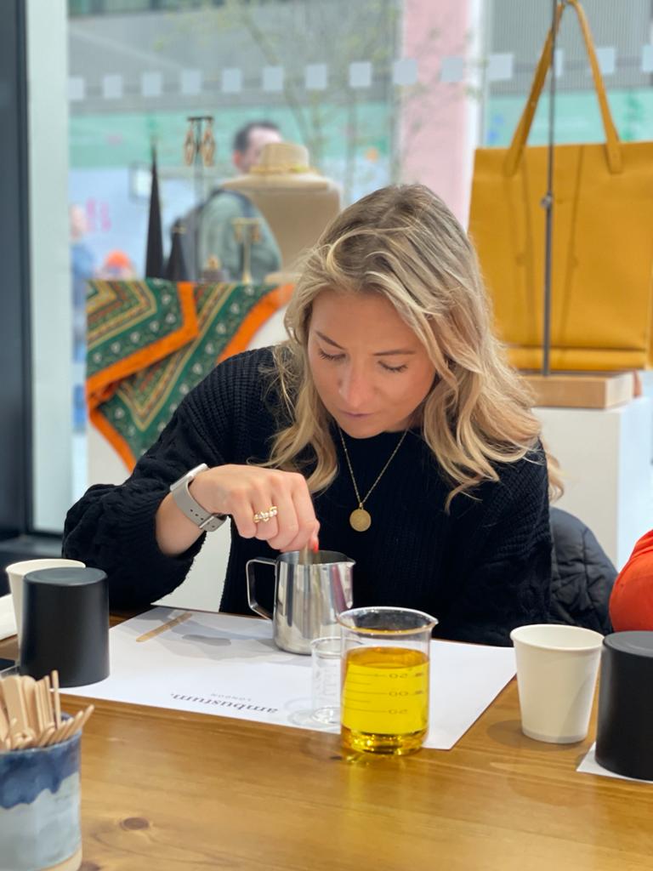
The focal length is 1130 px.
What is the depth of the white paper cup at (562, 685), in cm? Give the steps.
Opposite edges: (556, 624), (556, 744)
Real span ≈ 10.4 cm
Span in pixels = 744 - 624 = 120 px
Distance from the camera = focal length * real span / span in pixels = 1130 * 10.4 / 120 = 97.9 cm
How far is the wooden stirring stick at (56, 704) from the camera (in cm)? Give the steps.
Opposite edges: (53, 671), (58, 727)
Real span ≈ 3.7 cm
Span in pixels = sqrt((58 - 53)^2 + (727 - 671)^2) = 56 px
Distance from the camera = focal length * real span / span in pixels = 1130 * 3.7 / 56 = 74.7 cm
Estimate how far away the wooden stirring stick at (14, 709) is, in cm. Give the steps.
Opposite edges: (14, 674), (14, 743)
Real span ≈ 4.5 cm
Span in pixels = 743 - 674 = 69 px
Distance from the camera = focal length * real span / span in pixels = 1130 * 4.5 / 69 = 73.7 cm
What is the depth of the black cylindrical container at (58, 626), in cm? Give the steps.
Opposite edges: (64, 567), (64, 688)
Real span ≈ 11.7 cm
Span in pixels = 688 - 567 = 121 px
Distance from the camera = focal length * real span / span in pixels = 1130 * 11.7 / 121 = 109.3 cm
